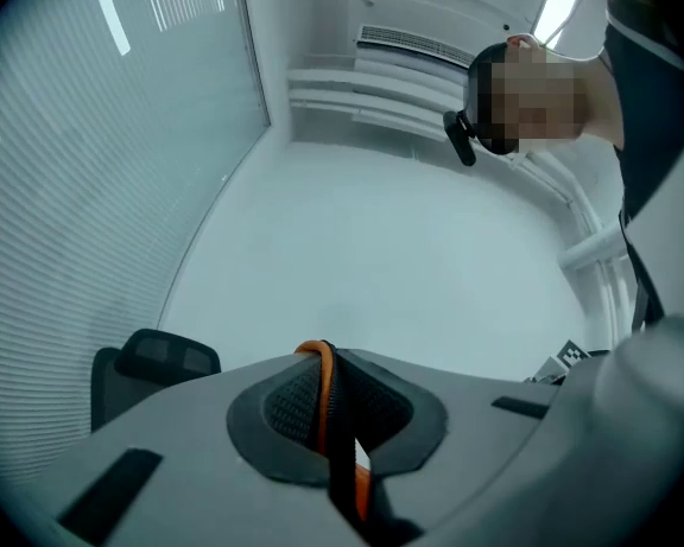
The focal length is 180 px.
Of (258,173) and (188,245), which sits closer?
(188,245)

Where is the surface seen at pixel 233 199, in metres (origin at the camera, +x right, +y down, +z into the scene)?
(-0.611, -0.411, 0.857)

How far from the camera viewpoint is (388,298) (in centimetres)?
93.1

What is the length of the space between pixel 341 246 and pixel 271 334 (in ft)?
1.968

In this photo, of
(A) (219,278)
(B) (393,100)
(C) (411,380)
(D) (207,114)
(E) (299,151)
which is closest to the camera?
(C) (411,380)

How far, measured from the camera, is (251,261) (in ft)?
3.069

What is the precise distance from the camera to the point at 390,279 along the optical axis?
96.4cm

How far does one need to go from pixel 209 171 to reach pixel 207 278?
0.540m

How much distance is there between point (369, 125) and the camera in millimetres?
1493

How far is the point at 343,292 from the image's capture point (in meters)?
0.924

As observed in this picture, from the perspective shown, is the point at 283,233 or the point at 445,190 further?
the point at 445,190

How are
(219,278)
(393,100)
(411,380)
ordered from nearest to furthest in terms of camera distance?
(411,380) < (219,278) < (393,100)

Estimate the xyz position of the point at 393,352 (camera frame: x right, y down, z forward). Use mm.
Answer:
(257, 395, 845)

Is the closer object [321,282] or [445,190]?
[321,282]

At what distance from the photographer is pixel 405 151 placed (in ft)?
4.484

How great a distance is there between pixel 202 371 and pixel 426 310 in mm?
1030

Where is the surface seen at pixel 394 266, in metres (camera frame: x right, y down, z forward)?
(0.297, -0.038, 0.991)

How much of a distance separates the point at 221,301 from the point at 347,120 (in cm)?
195.0

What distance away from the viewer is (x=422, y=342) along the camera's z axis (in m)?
0.869

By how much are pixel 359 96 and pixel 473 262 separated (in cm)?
144.2

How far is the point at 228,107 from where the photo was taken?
573 millimetres

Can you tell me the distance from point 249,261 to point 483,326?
1415mm

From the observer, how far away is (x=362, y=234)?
1.044 meters
